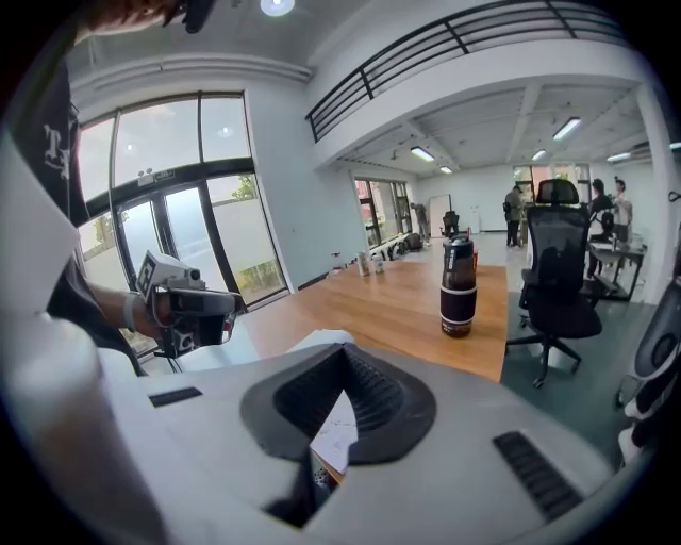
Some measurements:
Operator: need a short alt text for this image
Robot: Fisheye view from a gripper in a bright, open workspace with a table, an office chair and people in the background.
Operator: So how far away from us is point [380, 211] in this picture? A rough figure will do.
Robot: 5.2 meters
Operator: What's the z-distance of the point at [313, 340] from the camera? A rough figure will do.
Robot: 0.5 meters
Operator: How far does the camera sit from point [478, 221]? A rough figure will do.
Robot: 5.1 meters
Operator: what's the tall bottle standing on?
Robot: It's standing on a brown wooden table.
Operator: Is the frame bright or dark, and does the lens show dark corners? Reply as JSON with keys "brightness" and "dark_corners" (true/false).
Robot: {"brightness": "bright", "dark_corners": true}
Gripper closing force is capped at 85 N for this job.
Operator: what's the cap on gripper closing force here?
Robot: The closing force is capped at 85 N.
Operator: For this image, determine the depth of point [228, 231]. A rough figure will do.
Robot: 2.5 meters
